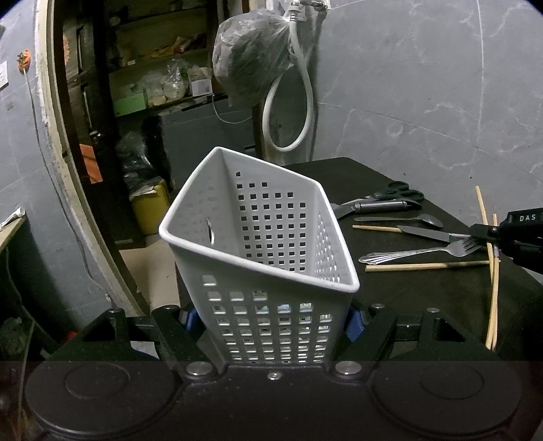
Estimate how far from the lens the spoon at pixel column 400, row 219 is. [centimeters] 38.7
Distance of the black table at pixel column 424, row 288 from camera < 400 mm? yes
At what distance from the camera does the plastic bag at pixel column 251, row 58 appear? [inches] 20.1
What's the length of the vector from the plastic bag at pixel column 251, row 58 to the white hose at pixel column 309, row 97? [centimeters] 22.7
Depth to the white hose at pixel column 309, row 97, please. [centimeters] 66.9
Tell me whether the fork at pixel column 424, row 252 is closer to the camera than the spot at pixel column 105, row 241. yes
